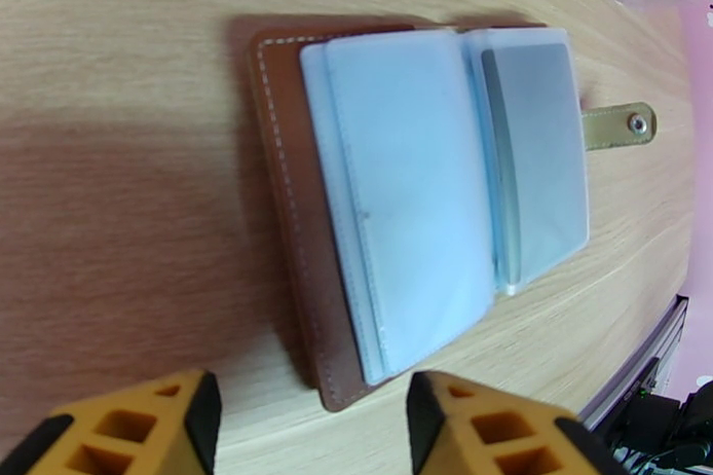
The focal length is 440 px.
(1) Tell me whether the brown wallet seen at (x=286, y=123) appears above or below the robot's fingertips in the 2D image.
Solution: above
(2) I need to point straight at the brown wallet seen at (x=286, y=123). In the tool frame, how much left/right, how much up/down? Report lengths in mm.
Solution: left 7 mm / up 49 mm
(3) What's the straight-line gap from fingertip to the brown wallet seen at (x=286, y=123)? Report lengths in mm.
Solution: 62 mm
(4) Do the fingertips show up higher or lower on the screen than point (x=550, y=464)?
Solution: higher
